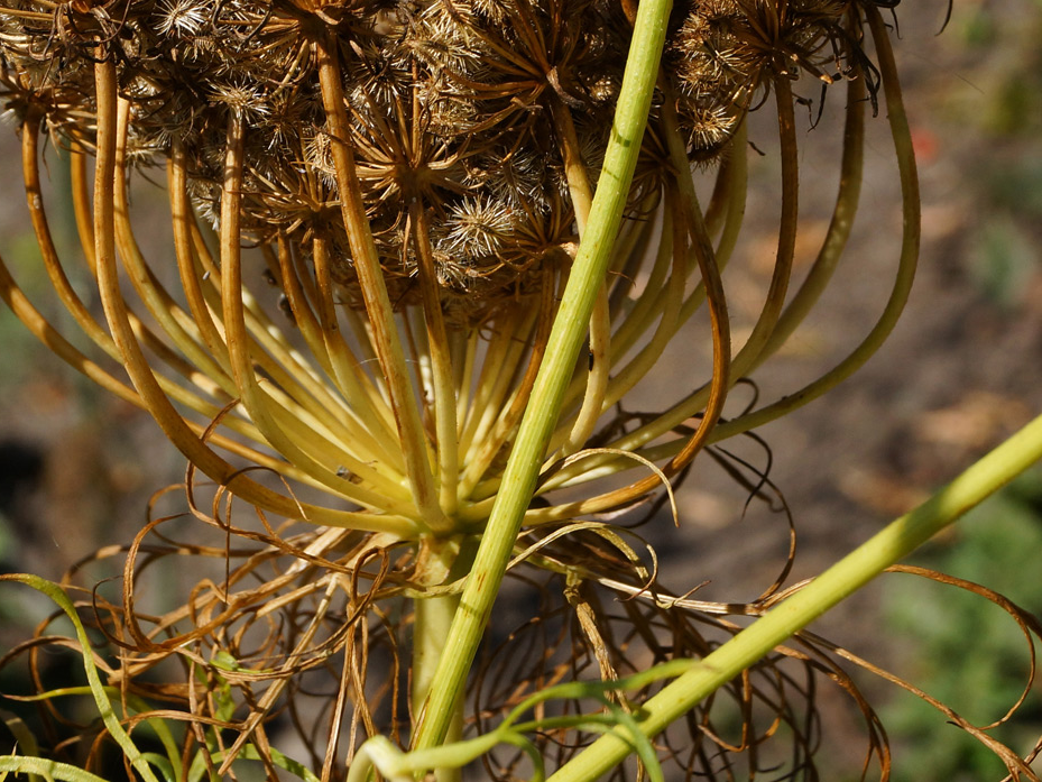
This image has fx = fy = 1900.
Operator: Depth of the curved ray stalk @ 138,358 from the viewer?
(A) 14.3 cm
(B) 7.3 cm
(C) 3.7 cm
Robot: A
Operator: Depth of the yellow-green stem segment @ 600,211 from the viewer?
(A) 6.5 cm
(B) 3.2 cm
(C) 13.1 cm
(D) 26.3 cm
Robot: C
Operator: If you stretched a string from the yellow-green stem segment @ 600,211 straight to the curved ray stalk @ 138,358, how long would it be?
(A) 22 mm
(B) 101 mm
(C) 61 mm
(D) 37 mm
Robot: D
